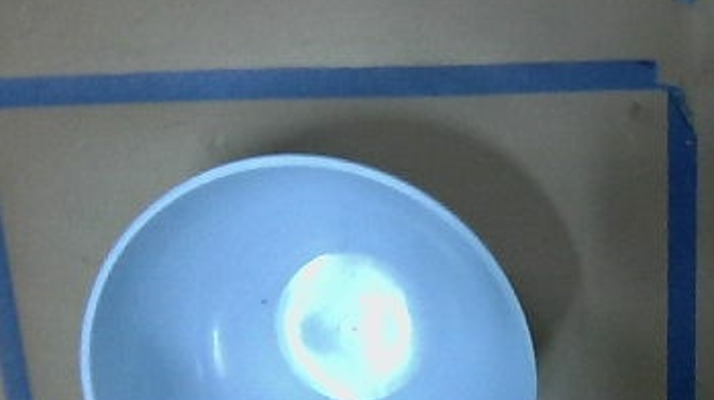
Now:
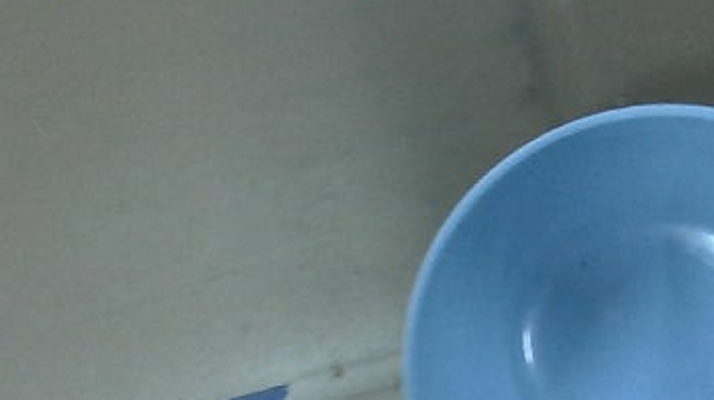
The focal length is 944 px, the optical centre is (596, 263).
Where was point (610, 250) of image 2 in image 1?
out of view
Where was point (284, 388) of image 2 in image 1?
out of view
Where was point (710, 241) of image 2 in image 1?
out of view
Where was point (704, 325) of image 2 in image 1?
out of view
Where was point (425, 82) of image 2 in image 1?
out of view
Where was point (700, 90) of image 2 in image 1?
out of view
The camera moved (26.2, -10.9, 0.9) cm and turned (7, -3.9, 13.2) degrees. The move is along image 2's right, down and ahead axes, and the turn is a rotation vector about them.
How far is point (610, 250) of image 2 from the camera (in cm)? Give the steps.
Match in image 1: out of view, so can't triangulate
Depth ≈ 28.1 cm
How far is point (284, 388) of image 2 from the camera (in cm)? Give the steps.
Match in image 1: out of view, so can't triangulate
Depth ≈ 30.1 cm
